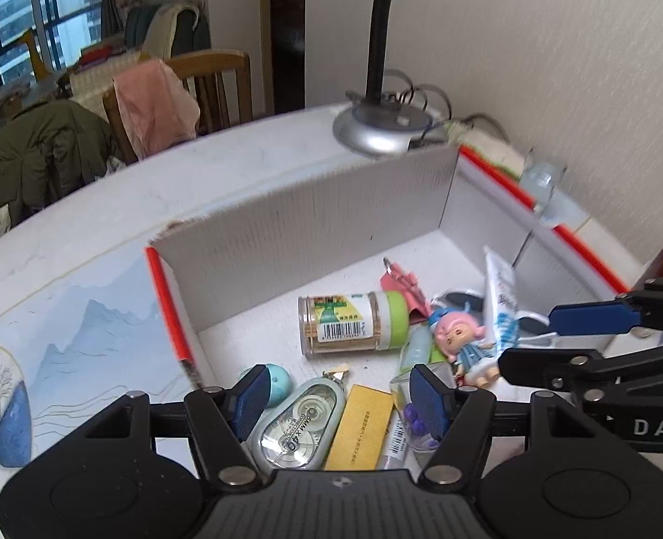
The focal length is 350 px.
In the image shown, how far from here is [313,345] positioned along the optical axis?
0.804 feet

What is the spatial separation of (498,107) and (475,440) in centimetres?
64.9

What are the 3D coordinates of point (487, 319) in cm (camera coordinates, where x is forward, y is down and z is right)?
(24.2, 3.6, 11.5)

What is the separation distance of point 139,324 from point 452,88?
67.3cm

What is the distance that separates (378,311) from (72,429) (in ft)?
0.91

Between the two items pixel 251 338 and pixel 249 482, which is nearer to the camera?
pixel 249 482

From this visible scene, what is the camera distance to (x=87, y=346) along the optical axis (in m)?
0.27

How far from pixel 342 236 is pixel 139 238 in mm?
239

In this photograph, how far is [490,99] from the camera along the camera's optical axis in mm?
555

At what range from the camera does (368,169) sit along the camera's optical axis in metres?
0.27

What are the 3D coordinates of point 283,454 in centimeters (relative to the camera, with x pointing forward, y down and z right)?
(21.0, 12.2, -3.3)

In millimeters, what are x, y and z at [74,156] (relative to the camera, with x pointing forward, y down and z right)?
(831, -359, -794)

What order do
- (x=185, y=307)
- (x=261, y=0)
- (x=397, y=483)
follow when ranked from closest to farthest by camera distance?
(x=397, y=483)
(x=185, y=307)
(x=261, y=0)

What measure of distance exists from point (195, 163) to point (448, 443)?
0.49 meters

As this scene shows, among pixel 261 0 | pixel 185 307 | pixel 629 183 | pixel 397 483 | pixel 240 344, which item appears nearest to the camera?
pixel 397 483

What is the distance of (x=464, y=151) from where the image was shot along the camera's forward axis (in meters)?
0.30

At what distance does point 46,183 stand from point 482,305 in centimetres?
125.8

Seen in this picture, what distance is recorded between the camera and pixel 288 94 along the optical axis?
2.49 metres

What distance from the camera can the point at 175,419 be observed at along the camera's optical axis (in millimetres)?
84

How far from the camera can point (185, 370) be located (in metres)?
0.16

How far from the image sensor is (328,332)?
0.801 feet

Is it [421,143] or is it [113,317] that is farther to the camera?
[421,143]

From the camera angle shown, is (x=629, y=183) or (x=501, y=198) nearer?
(x=501, y=198)
